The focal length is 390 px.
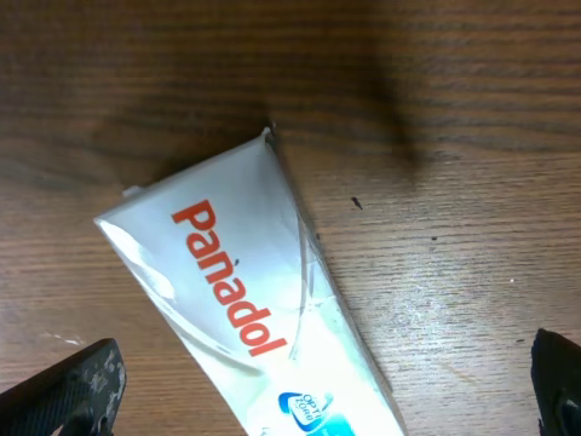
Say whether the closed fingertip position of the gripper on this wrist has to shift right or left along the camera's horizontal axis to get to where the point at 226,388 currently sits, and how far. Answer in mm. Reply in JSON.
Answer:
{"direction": "left", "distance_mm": 24}

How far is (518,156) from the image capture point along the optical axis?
0.407 feet

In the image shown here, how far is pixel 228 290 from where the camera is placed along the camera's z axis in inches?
4.23

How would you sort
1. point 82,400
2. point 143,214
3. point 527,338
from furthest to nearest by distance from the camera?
point 527,338 > point 143,214 > point 82,400

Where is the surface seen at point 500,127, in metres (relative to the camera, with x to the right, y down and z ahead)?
(0.067, -0.029, 0.121)

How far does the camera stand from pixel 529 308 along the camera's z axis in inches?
5.66

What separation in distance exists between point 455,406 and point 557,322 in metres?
0.05

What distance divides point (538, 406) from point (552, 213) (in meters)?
0.08

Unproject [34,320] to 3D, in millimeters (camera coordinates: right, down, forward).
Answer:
(-93, 37, 148)

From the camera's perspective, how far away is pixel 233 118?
121mm

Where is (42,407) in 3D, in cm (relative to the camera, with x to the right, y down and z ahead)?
(-4.1, 3.1, 6.6)

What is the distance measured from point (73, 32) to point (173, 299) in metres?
0.08

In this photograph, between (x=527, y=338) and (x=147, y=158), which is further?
(x=527, y=338)

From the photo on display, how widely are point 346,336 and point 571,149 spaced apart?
9.5 cm

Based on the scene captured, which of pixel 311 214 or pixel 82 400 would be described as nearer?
pixel 82 400

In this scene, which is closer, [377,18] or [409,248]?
[377,18]

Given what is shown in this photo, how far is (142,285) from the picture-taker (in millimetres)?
111

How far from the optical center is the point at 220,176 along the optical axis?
0.10m

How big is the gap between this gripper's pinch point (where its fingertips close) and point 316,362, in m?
0.02

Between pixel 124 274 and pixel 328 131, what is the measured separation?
8.6 centimetres

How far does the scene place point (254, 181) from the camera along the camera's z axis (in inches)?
3.92

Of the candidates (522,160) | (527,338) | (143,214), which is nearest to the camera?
(143,214)

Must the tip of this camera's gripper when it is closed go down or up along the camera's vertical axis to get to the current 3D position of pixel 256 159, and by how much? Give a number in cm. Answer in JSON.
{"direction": "up", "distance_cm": 4.9}

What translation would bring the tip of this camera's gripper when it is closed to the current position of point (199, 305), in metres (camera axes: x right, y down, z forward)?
(-0.030, -0.010, 0.015)

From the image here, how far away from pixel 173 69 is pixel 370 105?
60mm

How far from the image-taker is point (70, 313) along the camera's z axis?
146mm

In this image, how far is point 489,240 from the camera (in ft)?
0.44
